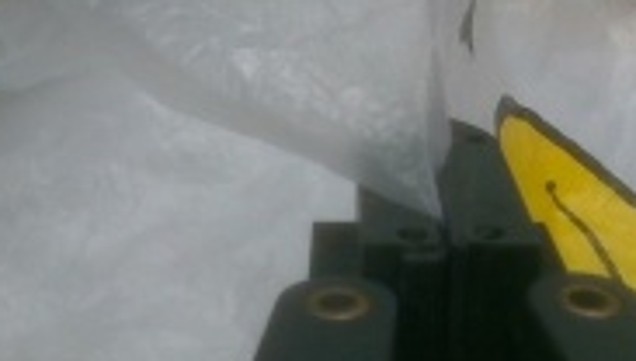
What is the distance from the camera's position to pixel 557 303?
2.73 inches

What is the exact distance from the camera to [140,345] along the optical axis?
0.859 feet

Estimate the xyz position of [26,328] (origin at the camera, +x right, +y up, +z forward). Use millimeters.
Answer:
(-100, -50, 268)

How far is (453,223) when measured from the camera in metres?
0.083

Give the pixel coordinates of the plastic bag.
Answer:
[189,60]

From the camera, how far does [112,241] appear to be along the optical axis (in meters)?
0.285

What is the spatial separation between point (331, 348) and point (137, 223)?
23.2cm

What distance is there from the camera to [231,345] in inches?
10.29

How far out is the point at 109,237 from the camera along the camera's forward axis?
0.935 ft

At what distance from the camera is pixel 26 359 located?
0.260 meters

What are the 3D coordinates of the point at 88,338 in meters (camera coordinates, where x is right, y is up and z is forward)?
(-0.078, -0.053, 0.265)

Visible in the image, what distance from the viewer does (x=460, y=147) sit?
104mm
